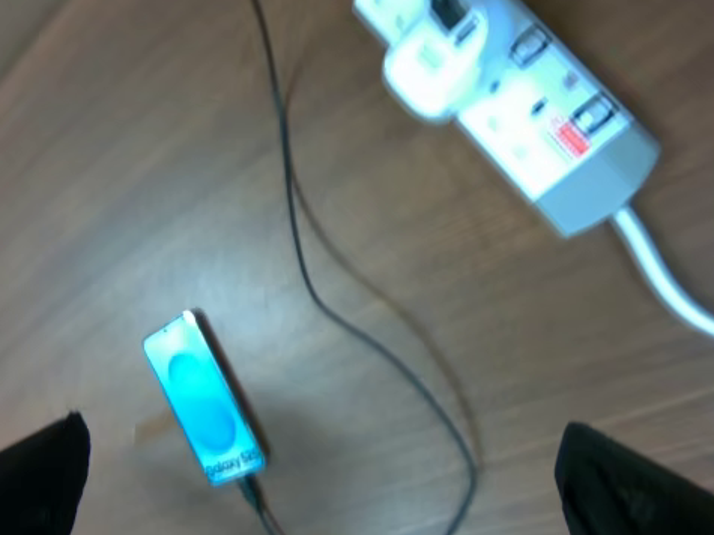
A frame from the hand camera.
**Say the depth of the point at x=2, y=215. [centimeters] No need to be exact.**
49 centimeters, roughly.

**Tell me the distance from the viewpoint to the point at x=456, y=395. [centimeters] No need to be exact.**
It's 35 centimeters away.

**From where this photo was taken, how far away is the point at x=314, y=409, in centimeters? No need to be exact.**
39 centimeters, roughly.

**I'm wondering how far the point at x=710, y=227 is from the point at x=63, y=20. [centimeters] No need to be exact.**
54 centimeters

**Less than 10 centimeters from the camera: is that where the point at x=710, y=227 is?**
no

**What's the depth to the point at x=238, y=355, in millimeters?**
Approximately 407 millimeters.

